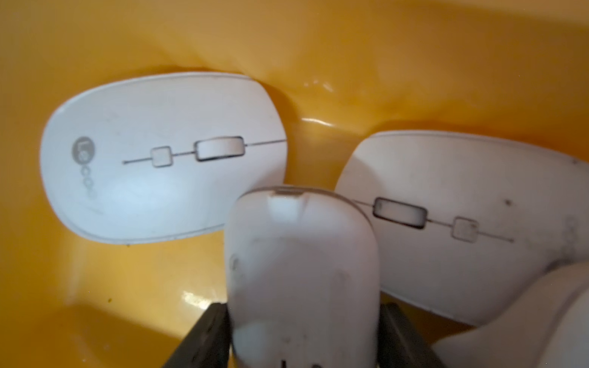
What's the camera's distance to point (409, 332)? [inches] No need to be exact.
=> 3 inches from the camera.
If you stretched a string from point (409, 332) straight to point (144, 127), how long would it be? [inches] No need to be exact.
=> It's about 4 inches.
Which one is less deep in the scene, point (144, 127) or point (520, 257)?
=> The nearer one is point (520, 257).
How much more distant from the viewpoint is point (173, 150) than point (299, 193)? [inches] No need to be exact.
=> 1 inch.
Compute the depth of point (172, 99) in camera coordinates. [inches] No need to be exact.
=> 4 inches from the camera.
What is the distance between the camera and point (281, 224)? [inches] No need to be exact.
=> Maybe 3 inches.
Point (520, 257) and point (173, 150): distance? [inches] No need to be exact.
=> Around 5 inches.
